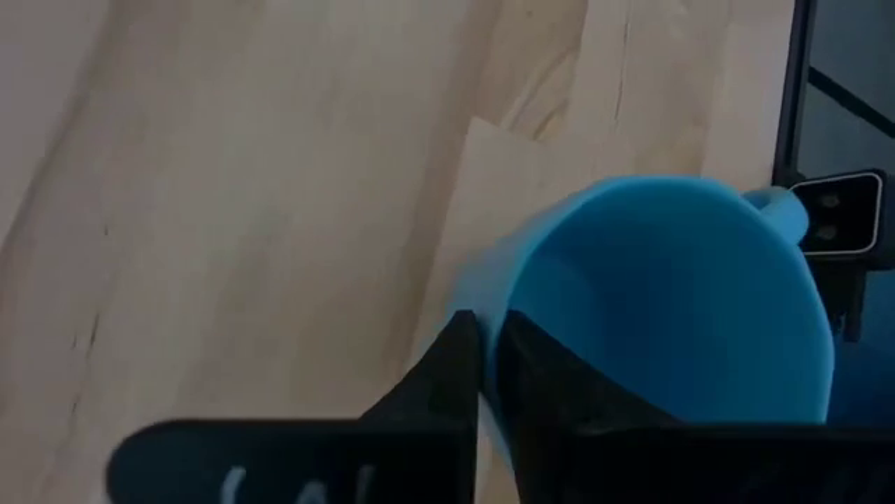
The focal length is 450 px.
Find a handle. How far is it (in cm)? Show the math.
Pixel: (778, 203)
Edge pixels: (762, 189), (804, 232)
Size in pixels = sqrt((804 - 762)^2 + (232 - 189)^2) = 60 px
Physical size: about 1.7 cm
Distance from the camera = focal length * physical size / size in pixels = 450 * 1.7 / 60 = 12.8 cm
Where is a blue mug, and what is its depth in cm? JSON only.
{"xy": [653, 270], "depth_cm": 14.3}
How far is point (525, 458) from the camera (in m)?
0.078
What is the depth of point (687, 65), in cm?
25.5
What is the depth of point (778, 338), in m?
0.120
